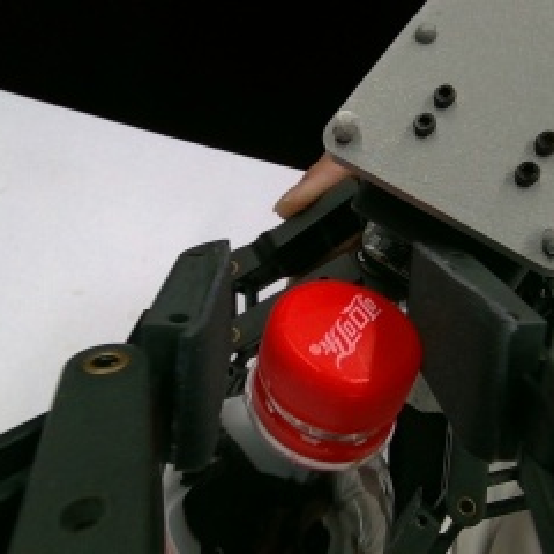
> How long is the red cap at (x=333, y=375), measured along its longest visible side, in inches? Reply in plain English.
End to end, the red cap at (x=333, y=375) spans about 1.6in.
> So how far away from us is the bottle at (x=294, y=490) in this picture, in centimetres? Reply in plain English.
Along the camera's viewing axis, the bottle at (x=294, y=490) is 13.7cm out.
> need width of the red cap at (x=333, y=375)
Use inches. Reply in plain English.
The estimated width of the red cap at (x=333, y=375) is 1.1in.
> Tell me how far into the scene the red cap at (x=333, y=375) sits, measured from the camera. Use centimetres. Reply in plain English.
The range from the camera to the red cap at (x=333, y=375) is 9.5cm.
